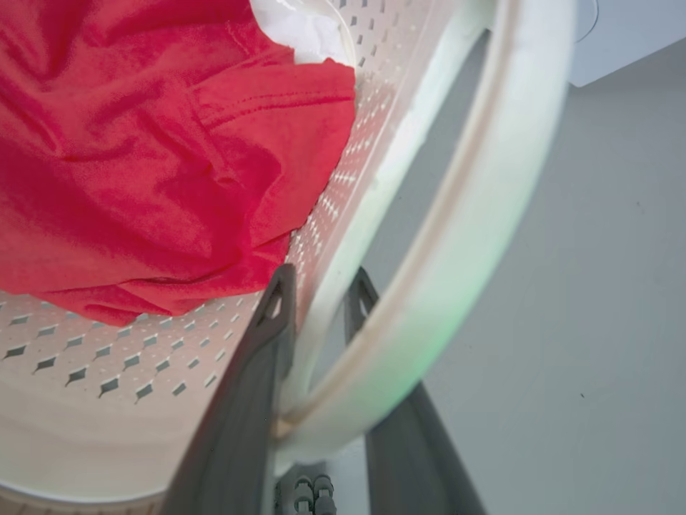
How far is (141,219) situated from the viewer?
0.605ft

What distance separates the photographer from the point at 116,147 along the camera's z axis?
0.184 metres

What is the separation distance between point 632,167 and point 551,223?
0.133 metres

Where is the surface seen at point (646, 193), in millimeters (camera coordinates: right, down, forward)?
(387, -82, 469)

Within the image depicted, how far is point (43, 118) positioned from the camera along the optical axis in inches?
6.74

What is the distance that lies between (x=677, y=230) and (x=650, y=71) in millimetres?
208

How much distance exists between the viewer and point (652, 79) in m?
0.461

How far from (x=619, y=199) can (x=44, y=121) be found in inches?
23.07

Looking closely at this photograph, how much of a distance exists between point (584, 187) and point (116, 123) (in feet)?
1.662

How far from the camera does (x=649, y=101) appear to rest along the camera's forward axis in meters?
0.463

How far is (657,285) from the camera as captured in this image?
0.476 meters

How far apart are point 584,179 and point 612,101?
0.342 ft

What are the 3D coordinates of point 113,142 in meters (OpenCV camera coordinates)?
(-0.126, -0.064, 0.183)

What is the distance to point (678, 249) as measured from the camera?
0.478 m

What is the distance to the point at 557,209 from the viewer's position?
454mm

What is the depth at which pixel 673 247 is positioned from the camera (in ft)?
1.566

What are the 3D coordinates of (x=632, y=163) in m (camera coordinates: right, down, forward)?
(0.366, -0.119, 0.465)

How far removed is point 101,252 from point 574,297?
1.653ft
